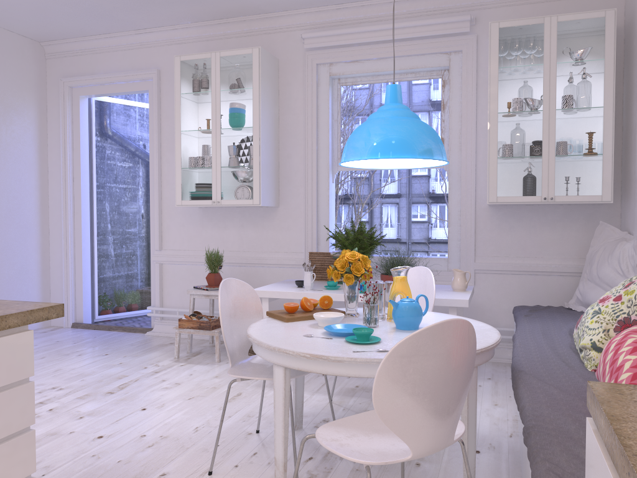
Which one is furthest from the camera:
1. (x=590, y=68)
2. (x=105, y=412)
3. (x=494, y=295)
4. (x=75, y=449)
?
(x=494, y=295)

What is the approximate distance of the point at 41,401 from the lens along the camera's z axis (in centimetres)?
341

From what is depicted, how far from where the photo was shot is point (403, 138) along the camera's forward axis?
103 inches

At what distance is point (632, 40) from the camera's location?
3.81m

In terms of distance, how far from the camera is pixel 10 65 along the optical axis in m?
5.30

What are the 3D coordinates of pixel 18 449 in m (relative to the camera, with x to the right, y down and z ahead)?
(-0.92, 0.65, 1.70)

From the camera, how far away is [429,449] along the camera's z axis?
1603 millimetres

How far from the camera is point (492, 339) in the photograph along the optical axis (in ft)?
7.50

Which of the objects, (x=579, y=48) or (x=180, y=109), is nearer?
(x=579, y=48)

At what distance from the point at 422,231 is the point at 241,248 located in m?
3.55

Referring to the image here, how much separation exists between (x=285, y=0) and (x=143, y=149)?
2.62 metres

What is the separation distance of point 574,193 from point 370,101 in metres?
1.87

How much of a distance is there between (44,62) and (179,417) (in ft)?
14.2

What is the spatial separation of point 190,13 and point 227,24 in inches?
13.8

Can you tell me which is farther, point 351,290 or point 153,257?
point 153,257

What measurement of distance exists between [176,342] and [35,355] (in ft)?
3.94

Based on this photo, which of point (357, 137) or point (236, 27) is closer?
point (357, 137)

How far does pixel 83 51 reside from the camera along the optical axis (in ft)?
18.2

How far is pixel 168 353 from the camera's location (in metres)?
4.62

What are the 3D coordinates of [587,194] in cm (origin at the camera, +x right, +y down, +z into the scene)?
(186, -31, 381)

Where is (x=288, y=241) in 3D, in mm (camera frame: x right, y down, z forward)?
(-264, 19, 4938)

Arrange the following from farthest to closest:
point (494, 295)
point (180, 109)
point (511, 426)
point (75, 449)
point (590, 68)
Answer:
1. point (180, 109)
2. point (494, 295)
3. point (590, 68)
4. point (511, 426)
5. point (75, 449)

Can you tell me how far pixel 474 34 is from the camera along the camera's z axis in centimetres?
436
